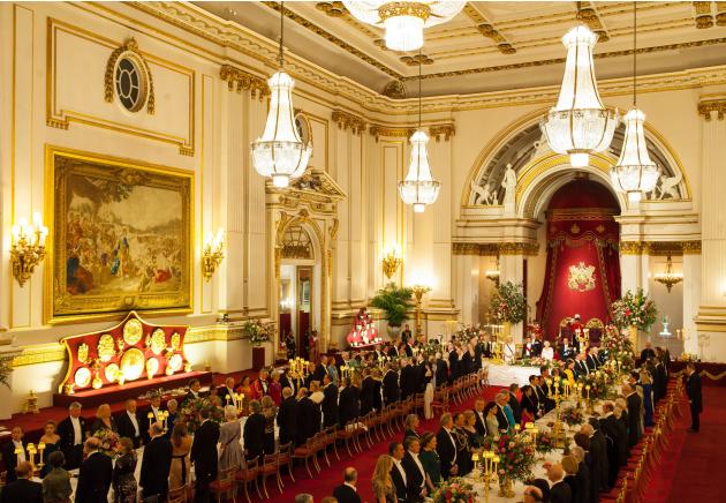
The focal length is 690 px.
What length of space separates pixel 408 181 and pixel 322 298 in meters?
7.32

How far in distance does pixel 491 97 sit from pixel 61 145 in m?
14.5

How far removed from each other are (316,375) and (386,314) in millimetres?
9379

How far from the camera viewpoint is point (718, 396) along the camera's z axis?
56.9 ft

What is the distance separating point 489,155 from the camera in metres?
23.2

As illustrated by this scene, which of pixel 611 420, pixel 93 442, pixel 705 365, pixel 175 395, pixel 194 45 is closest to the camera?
pixel 93 442

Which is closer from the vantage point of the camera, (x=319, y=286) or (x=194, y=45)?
(x=194, y=45)

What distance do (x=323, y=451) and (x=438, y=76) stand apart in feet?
49.8

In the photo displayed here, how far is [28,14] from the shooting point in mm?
12016

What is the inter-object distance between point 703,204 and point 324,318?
11.4 metres

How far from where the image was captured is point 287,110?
9.33 metres

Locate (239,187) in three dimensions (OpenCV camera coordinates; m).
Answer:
(-3.03, -1.56, 16.86)

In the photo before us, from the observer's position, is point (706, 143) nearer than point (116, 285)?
No

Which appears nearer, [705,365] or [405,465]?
[405,465]

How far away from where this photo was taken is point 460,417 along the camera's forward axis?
951 cm

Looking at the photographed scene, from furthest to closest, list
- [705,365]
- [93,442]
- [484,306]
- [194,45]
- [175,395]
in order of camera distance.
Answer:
[484,306]
[705,365]
[194,45]
[175,395]
[93,442]

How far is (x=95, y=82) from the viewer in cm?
1339

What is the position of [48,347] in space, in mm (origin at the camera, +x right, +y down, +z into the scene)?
(-5600, 1716, 12297)

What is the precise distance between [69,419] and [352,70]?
15596 mm

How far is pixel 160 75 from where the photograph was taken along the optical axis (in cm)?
1495

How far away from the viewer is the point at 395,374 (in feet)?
43.8

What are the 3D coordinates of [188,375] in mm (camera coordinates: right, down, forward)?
(-3746, 2658, 14797)

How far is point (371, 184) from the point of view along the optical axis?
23.5 metres
